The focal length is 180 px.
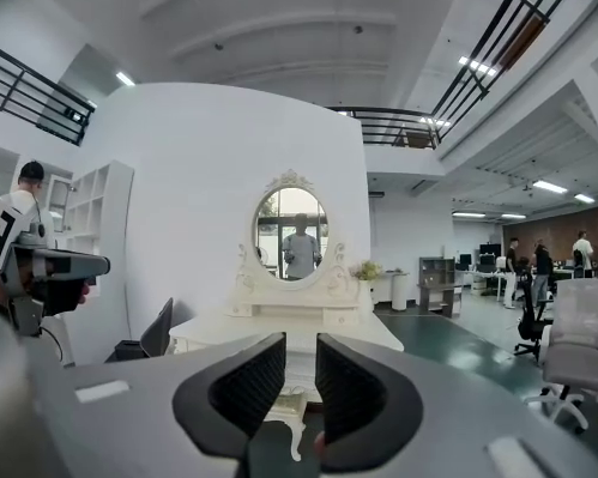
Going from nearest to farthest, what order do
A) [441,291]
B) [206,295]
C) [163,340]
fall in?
[163,340]
[206,295]
[441,291]

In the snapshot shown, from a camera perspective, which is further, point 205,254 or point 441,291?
point 441,291

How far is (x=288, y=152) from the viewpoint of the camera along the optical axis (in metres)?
1.221

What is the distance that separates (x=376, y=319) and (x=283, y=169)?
1145 millimetres

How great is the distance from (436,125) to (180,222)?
4.624 m

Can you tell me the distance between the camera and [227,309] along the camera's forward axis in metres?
1.045

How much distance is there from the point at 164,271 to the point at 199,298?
14.70 inches

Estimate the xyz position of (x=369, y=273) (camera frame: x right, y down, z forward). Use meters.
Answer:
(0.424, 0.207, 1.031)

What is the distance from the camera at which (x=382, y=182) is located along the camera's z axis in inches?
135.07

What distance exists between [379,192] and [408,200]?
87.3cm

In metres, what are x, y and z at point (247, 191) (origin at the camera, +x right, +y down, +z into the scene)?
(-0.359, -0.336, 1.223)

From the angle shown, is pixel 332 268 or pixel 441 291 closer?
pixel 332 268

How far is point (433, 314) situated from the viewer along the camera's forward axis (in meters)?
3.184

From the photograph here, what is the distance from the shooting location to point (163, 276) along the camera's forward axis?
122.1 cm

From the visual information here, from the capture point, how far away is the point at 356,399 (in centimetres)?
6.3

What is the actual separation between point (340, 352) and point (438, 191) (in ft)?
16.986

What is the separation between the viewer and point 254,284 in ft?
3.857

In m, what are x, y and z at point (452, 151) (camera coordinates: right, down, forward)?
(2.581, -1.509, 2.363)

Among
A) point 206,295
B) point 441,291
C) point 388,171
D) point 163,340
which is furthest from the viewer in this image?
point 441,291

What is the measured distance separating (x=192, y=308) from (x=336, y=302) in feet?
3.433

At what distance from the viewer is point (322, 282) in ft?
3.709

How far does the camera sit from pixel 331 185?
1187 millimetres

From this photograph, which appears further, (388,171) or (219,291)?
(388,171)
